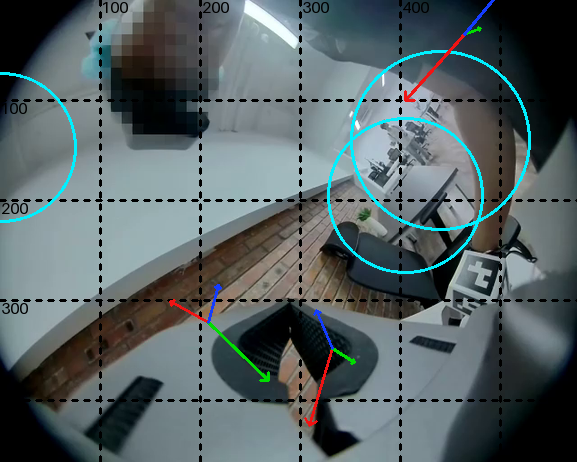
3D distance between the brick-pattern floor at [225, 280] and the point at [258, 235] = 25.5 cm.
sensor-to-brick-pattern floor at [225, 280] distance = 43.4 cm.
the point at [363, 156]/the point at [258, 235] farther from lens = The point at [363, 156].
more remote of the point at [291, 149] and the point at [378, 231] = The point at [291, 149].
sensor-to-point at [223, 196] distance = 51.5 cm.
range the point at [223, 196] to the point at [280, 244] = 33.4 cm.
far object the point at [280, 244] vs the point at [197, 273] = The point at [280, 244].
